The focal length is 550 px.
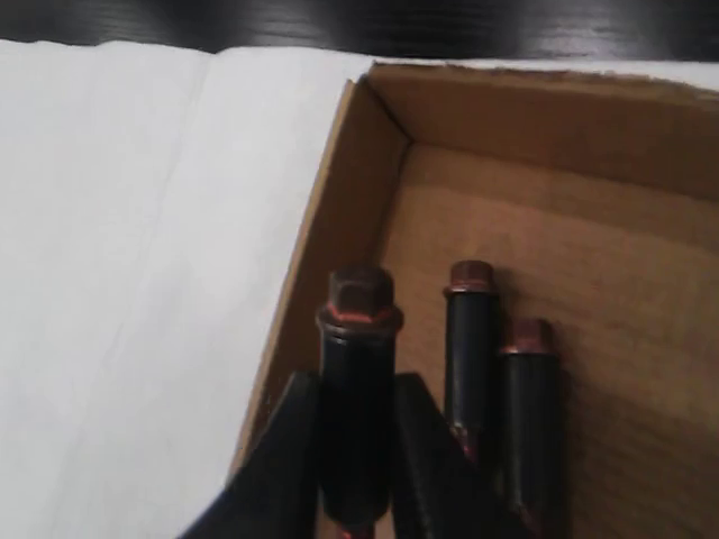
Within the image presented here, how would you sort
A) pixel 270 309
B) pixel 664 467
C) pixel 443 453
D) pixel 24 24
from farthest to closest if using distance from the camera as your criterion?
pixel 24 24 > pixel 270 309 > pixel 664 467 > pixel 443 453

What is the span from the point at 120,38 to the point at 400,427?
1.159 feet

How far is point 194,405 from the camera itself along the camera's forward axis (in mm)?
245

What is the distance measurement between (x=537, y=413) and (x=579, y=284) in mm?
45

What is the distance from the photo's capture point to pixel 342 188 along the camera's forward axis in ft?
0.66

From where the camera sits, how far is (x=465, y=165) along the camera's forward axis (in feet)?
0.70

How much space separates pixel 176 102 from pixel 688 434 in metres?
0.29

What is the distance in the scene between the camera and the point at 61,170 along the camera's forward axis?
34.9 centimetres

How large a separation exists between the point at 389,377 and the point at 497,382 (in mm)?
77

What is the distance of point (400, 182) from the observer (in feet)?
0.74

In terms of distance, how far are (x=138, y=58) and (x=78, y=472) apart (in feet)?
0.78

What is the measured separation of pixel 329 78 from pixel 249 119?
0.05m

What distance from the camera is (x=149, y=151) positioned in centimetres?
31.1

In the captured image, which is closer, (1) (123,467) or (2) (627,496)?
(2) (627,496)

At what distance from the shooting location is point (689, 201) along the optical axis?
0.17m

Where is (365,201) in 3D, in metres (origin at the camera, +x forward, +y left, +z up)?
(0.214, 0.004, 0.016)

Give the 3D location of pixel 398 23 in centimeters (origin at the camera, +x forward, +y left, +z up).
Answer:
(25.4, -1.0, 10.1)

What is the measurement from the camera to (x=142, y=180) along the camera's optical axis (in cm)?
30.7

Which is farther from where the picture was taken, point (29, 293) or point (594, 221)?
point (29, 293)

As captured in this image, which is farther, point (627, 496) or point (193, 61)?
point (193, 61)

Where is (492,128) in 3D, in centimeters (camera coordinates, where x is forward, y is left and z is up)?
(18.7, -3.9, 3.8)

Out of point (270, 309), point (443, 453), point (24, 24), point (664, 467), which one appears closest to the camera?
point (443, 453)

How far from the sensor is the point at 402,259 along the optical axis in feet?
0.71
